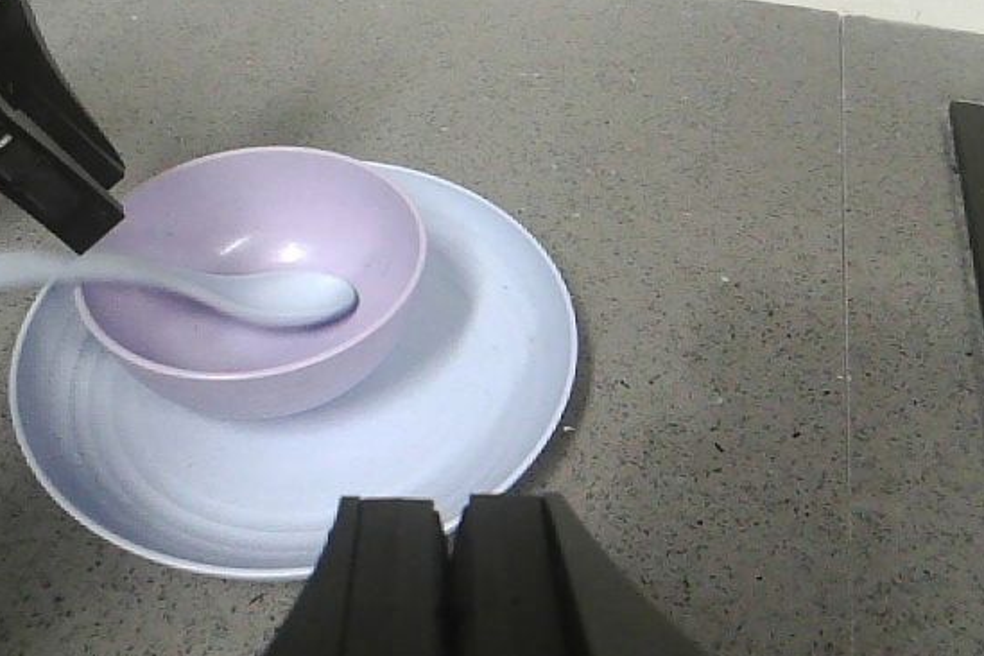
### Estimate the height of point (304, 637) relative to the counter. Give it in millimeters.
roughly 208 mm

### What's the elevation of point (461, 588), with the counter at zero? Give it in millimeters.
roughly 201 mm

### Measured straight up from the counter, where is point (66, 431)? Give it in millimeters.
roughly 17 mm

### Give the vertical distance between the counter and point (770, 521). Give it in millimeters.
roughly 0 mm

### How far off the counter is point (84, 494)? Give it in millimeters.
roughly 20 mm

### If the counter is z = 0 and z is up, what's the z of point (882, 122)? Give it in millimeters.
roughly 0 mm

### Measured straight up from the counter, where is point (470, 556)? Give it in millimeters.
roughly 198 mm

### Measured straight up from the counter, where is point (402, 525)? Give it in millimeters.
roughly 198 mm

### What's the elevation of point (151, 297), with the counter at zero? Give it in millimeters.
roughly 29 mm

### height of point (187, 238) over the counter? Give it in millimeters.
roughly 33 mm

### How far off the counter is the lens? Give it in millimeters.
roughly 289 mm

